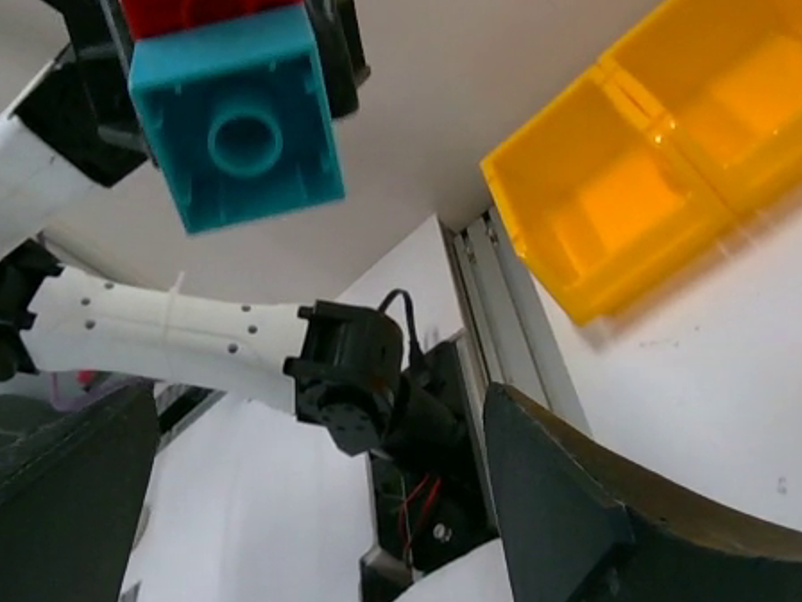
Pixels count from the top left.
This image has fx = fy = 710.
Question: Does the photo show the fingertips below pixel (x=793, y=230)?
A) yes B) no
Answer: A) yes

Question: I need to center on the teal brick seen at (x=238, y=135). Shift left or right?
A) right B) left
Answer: B) left

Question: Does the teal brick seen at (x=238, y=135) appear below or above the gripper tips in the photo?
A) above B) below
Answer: A) above

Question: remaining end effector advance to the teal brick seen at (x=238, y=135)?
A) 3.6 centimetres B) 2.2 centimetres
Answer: B) 2.2 centimetres

